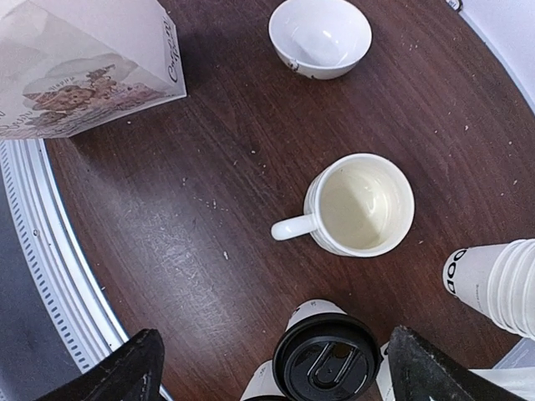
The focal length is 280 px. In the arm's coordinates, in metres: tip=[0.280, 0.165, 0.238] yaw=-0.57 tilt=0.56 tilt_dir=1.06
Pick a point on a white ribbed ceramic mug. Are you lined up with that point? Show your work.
White ribbed ceramic mug: pixel (359, 202)
Spot straight below the gripper: (282, 276)
Gap right in the picture ≈ 0.089 m
Gap up in the picture ≈ 0.081 m
Picture right, in the arm's axes = (cos(yaw), sin(yaw)) = (cos(-0.57), sin(-0.57)) = (0.842, -0.540)
Picture up, in the arm's axes = (-sin(yaw), cos(yaw)) = (0.540, 0.842)
Move = gap right · picture right + gap up · picture up = 0.089 · (0.842, -0.540) + 0.081 · (0.540, 0.842) = (0.119, 0.020) m
Goal = tip + move = (0.280, 0.165) + (0.119, 0.020) = (0.399, 0.185) m
Length of the move = √(0.119² + 0.020²) = 0.121 m
Lined up (within 0.02 m)? 0.121 ≥ 0.02, so no
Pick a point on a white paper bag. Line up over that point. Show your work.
White paper bag: pixel (86, 63)
Spot straight below the gripper: (282, 276)
Gap right in the picture ≈ -0.150 m
Gap up in the picture ≈ 0.177 m
Picture right, in the arm's axes = (cos(yaw), sin(yaw)) = (cos(-0.57), sin(-0.57)) = (0.842, -0.540)
Picture up, in the arm's axes = (-sin(yaw), cos(yaw)) = (0.540, 0.842)
Move = gap right · picture right + gap up · picture up = -0.150 · (0.842, -0.540) + 0.177 · (0.540, 0.842) = (-0.031, 0.230) m
Goal = tip + move = (0.280, 0.165) + (-0.031, 0.230) = (0.249, 0.395) m
Length of the move = √((-0.031)² + 0.230²) = 0.232 m
Lined up before moving (within 0.02 m)? 0.232 ≥ 0.02, so no
